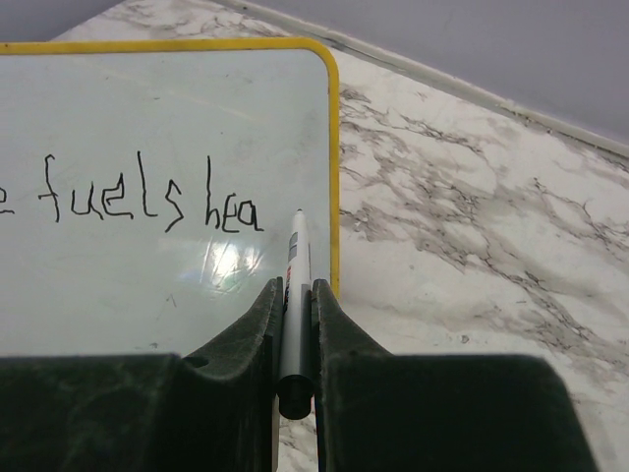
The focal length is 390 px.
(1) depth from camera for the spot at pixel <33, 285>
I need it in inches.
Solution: The camera is 9.7 in from the spot at pixel <33, 285>.
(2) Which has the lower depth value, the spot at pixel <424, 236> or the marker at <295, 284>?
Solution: It's the marker at <295, 284>.
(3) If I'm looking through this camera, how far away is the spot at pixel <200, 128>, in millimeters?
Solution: I'd say 219 mm.
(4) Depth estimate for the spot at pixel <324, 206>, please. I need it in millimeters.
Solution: Close to 238 mm.
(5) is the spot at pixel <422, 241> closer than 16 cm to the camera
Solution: no
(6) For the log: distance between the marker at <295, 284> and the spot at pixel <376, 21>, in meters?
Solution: Looks like 0.493 m.
